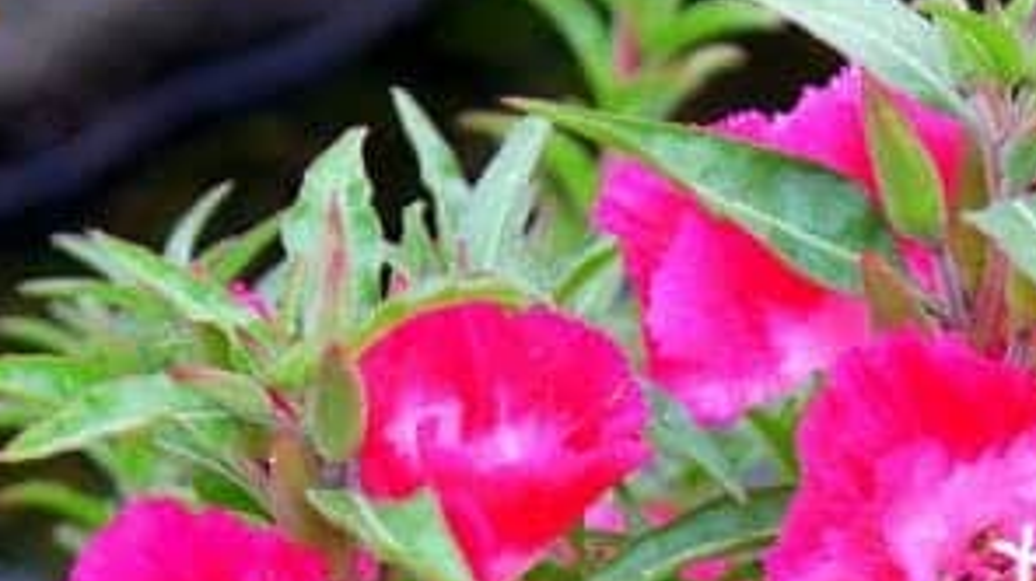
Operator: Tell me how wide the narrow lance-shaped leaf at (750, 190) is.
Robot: Approx. 1 centimetre.
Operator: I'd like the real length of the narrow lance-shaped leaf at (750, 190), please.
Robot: Approx. 5 centimetres.
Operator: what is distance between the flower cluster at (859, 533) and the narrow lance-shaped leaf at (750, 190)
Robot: Approx. 4 centimetres.
